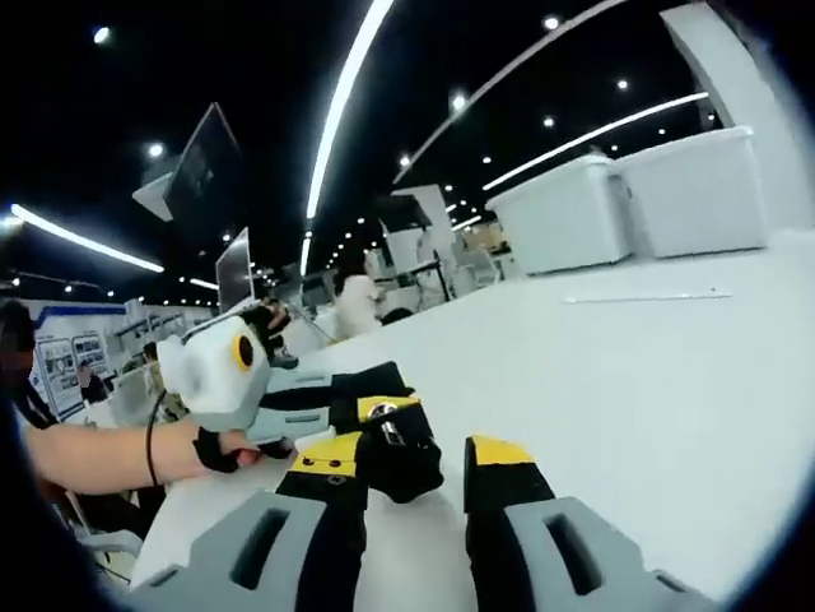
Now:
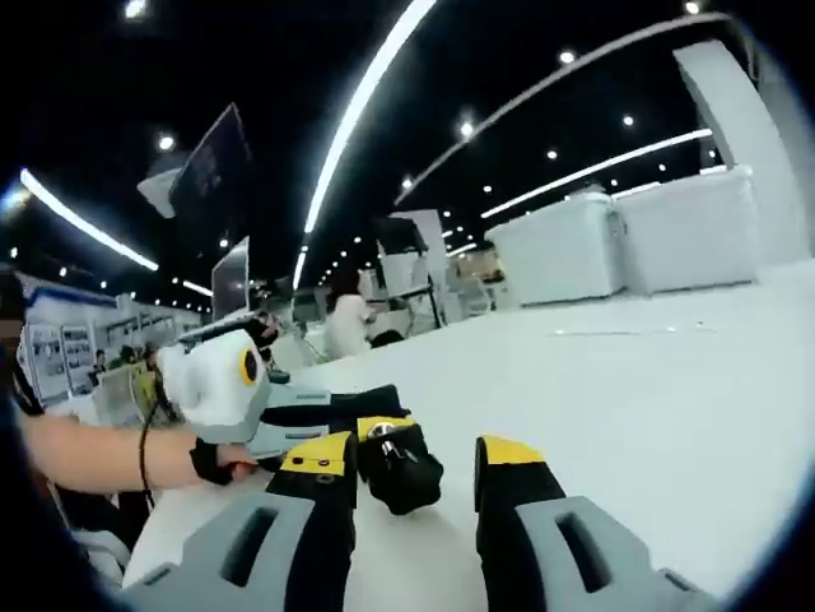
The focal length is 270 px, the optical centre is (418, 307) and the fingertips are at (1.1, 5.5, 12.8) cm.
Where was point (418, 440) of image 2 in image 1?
[420, 419]
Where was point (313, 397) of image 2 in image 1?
[314, 379]
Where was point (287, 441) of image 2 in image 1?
[287, 425]
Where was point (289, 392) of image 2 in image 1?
[290, 375]
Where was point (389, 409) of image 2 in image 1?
[390, 388]
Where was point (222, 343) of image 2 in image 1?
[214, 331]
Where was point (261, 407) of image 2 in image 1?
[260, 392]
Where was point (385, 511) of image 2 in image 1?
[388, 501]
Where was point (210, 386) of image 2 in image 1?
[206, 375]
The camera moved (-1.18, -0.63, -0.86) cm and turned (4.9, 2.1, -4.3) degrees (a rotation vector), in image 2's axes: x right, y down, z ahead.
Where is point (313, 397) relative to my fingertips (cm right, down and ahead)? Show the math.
Match in image 1: (314, 379)
Lens distortion: small
Corrected for the turn = (314, 379) rotated by (-4.9, -2.1, 4.3) degrees = (293, 397)
Disparity in x = 293 - 313 = -20 px
Pixels from centre = 293 - 418 = -125 px
Depth = (focal length * move right - pixels from centre * move ahead) / disparity = (270 * (-1.18) - (-125) * (-0.86)) / (-20) = (-318.6 - 107.5) / (-20) = -426.1 / (-20) = 21.3 cm
Right of the camera ≈ -9.2 cm
Down from the camera ≈ 7.8 cm
Offset = (right, down, depth) - fingertips = (-9.2, 7.8, 21.3) - (1.1, 5.5, 12.8) = (-10.3, 2.3, 8.5) cm
Between the fingers? no
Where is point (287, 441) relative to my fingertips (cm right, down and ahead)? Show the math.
Match in image 1: (287, 425)
Lens distortion: noticeable, but triangulation still works here
Corrected for the turn = (287, 425) rotated by (-4.9, -2.1, 4.3) degrees = (259, 445)
Disparity in x = 259 - 287 = -28 px
Pixels from centre = 259 - 418 = -159 px
Depth = (focal length * move right - pixels from centre * move ahead) / disparity = (270 * (-1.18) - (-159) * (-0.86)) / (-28) = (-318.6 - 136.74) / (-28) = -455.34 / (-28) = 16.3 cm
Right of the camera ≈ -9.7 cm
Down from the camera ≈ 9.8 cm
Offset = (right, down, depth) - fingertips = (-9.7, 9.8, 16.3) - (1.1, 5.5, 12.8) = (-10.8, 4.3, 3.5) cm
Between the fingers? no
